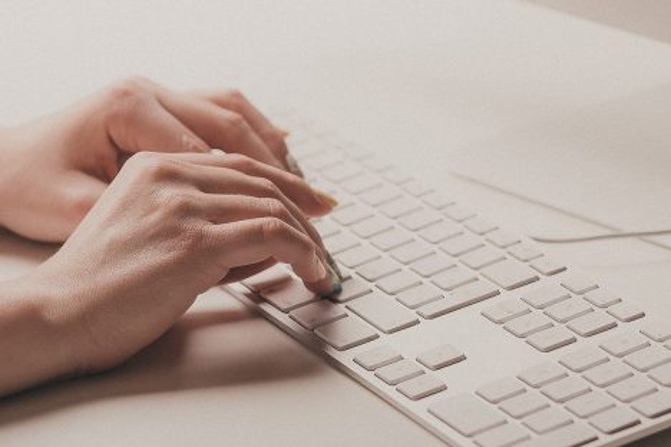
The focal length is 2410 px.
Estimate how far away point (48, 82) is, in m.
1.162
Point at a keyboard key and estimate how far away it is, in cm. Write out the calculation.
Position in the image: (458, 300)
Opposite edges: (419, 314), (493, 287)
Span in pixels = sqrt((493 - 419)^2 + (314 - 287)^2) = 79 px
Actual span ≈ 2.9 cm
Depth = focal length * actual span / span in pixels = 2410 * 2.9 / 79 = 88.5 cm
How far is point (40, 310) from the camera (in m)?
0.840
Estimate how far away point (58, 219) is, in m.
0.940
